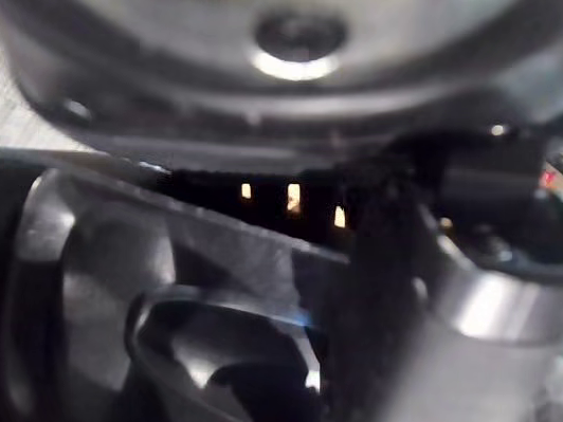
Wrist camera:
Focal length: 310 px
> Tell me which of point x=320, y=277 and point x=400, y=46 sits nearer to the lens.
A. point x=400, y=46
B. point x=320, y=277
A
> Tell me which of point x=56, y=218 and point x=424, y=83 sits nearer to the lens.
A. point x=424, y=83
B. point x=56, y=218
A
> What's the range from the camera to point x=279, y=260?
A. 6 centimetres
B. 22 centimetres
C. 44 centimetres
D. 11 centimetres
D
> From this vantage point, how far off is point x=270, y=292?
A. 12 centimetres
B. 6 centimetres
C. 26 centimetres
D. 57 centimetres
A
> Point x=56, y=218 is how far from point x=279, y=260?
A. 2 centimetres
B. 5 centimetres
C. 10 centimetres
C
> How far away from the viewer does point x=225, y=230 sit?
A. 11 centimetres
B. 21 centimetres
A
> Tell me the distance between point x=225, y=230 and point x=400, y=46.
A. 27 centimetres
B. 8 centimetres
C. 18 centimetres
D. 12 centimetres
B
